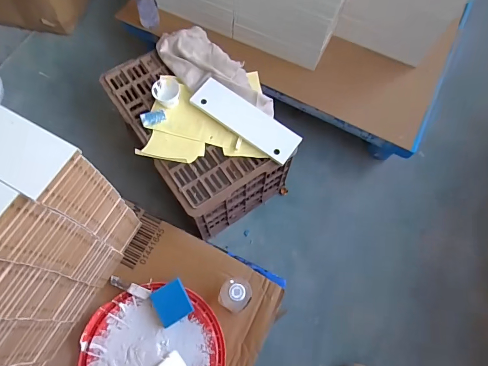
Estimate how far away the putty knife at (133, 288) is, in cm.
74.5
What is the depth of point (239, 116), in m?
0.78
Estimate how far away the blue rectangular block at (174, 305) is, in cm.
71.1
